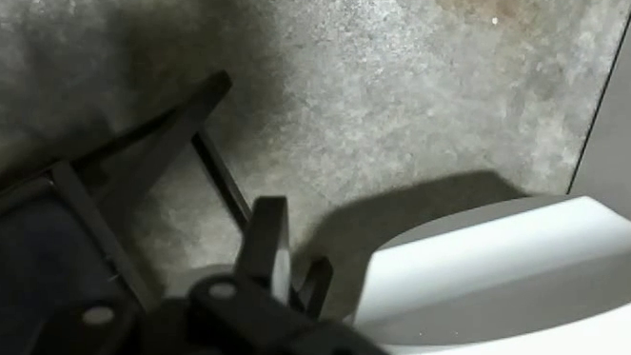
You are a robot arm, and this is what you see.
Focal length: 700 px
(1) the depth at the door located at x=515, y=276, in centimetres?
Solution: Roughly 71.4 cm from the viewpoint.
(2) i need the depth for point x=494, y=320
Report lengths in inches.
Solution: 24.1 in.
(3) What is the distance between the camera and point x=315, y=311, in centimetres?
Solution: It's about 121.4 cm away.
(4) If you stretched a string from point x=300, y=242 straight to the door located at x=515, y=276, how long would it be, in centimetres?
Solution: Somewhere around 71.1 cm.
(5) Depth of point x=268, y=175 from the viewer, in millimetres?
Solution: It's roughly 1355 mm from the lens.
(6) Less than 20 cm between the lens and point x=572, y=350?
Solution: No
